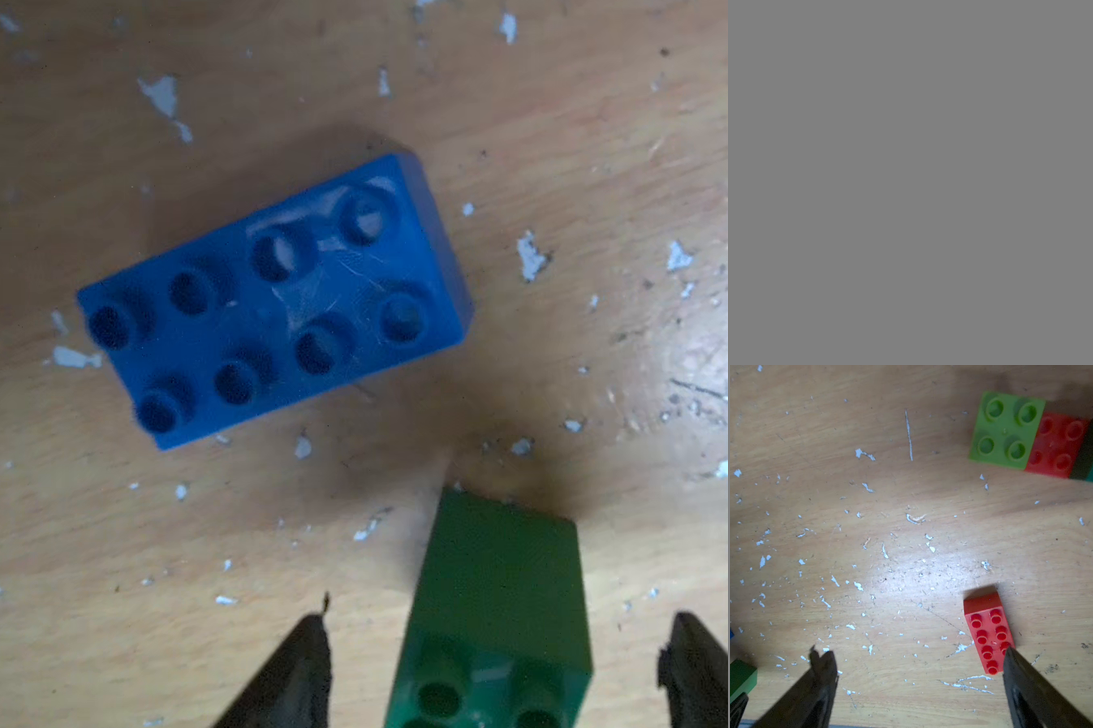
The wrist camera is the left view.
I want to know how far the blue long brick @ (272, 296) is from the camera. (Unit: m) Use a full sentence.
The distance between the lens and the blue long brick @ (272, 296) is 0.098 m.

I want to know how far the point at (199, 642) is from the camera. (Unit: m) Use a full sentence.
The distance between the lens and the point at (199, 642) is 0.160 m.

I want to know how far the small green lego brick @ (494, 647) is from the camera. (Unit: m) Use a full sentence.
The distance between the lens and the small green lego brick @ (494, 647) is 0.089 m.

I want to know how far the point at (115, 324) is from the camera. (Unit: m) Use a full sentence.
The distance between the lens and the point at (115, 324) is 0.108 m.

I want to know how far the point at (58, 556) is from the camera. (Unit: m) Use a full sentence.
The distance between the lens and the point at (58, 556) is 0.161 m.

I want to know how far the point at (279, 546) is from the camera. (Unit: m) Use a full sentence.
The distance between the lens and the point at (279, 546) is 0.142 m.

